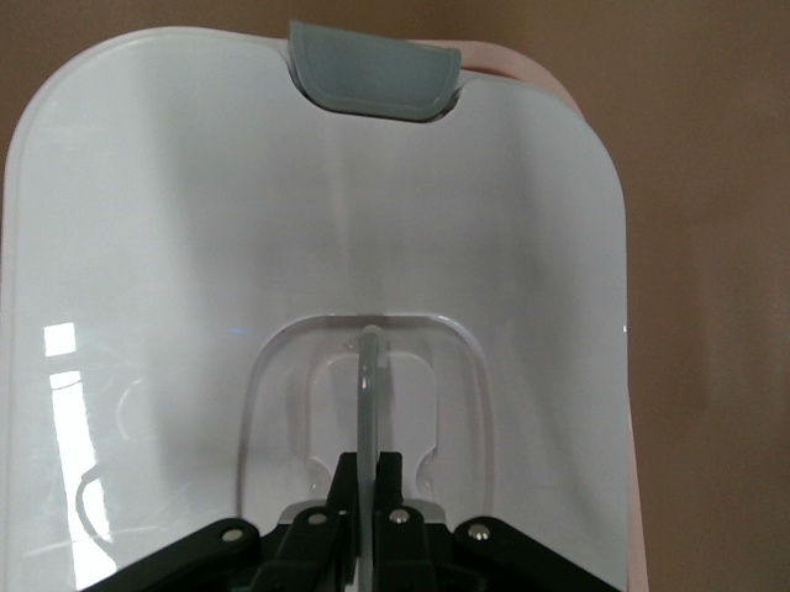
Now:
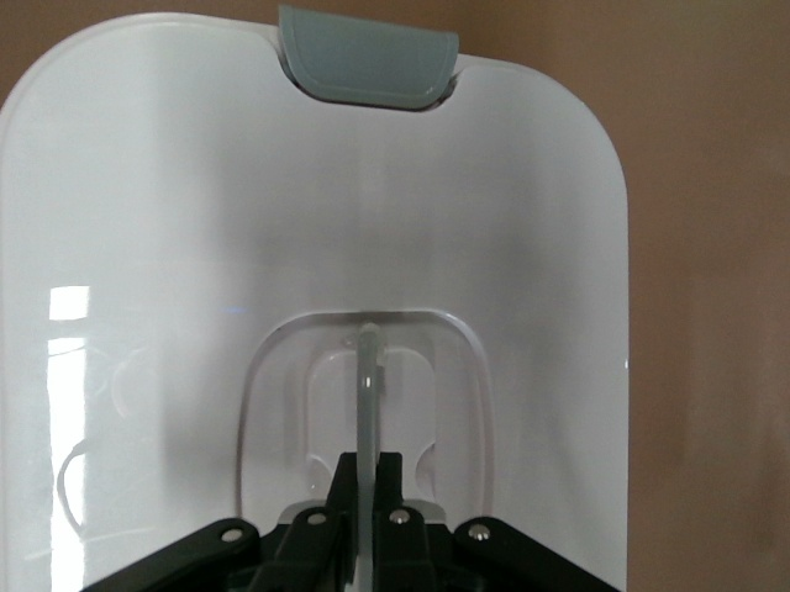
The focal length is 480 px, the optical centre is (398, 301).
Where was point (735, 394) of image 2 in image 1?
[748, 335]
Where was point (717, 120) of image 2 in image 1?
[693, 68]
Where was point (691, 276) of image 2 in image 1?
[688, 225]
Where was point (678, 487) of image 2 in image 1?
[704, 434]
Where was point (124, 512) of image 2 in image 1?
[171, 497]
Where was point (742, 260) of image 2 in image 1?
[737, 203]
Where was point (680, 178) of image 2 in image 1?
[664, 130]
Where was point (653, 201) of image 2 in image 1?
[640, 156]
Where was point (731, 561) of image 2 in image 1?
[768, 501]
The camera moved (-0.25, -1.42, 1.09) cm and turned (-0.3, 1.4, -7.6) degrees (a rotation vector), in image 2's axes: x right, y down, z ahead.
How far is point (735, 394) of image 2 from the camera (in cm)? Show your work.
Same point in image 1: (748, 335)
Lens distortion: small
With the camera's turn undone = (748, 335) rotated by (0.3, -1.4, 7.6) degrees = (723, 376)
Shift in y = 376 - 394 = -18 px
Pixels from centre = 376 - 301 = 75 px
Depth = (focal length · move down - pixels from centre · move ahead) / shift = (480 · (-1.42) - 75 · 1.09) / (-18) = (-681.6 - 81.75) / (-18) = -763.35 / (-18) = 42.4 cm
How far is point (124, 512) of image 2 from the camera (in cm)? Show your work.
Same point in image 1: (171, 497)
Lens distortion: small
With the camera's turn undone = (171, 497) rotated by (0.3, -1.4, 7.6) degrees = (133, 464)
Shift in y = 464 - 512 = -48 px
Pixels from centre = 464 - 301 = 163 px
Depth = (focal length · move down - pixels from centre · move ahead) / shift = (480 · (-1.42) - 163 · 1.09) / (-48) = (-681.6 - 177.67) / (-48) = -859.27 / (-48) = 17.9 cm
